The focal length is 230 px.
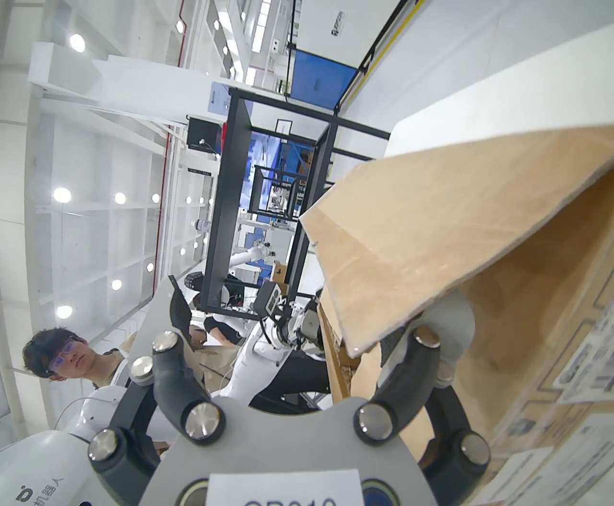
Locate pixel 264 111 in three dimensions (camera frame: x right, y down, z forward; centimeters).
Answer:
(-48.2, -196.1, 313.1)

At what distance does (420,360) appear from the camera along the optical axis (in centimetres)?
6.7

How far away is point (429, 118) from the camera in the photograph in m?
0.451

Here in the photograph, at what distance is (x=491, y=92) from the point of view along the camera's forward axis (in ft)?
0.993

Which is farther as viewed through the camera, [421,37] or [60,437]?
[421,37]

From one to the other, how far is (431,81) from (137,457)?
84.46 inches

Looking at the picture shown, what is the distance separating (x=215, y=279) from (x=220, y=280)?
10.2 cm

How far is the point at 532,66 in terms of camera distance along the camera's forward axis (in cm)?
24.1

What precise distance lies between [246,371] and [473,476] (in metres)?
0.597

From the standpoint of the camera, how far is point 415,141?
19.47 inches

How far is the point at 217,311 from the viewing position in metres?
0.862

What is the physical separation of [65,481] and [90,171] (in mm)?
5436

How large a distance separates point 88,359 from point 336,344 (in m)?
0.983

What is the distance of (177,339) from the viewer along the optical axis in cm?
8.0

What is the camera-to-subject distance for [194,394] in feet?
0.218

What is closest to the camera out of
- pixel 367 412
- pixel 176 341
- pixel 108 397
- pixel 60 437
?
pixel 367 412

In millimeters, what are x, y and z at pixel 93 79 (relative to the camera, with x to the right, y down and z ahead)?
(-2987, -2563, 3088)

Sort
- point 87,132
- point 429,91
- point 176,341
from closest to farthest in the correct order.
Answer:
point 176,341 < point 429,91 < point 87,132

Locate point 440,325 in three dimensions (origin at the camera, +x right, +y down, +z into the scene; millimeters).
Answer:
(48, 24, 77)

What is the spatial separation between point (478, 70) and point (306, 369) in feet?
5.678

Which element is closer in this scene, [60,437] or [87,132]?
[60,437]

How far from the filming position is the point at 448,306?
0.265ft
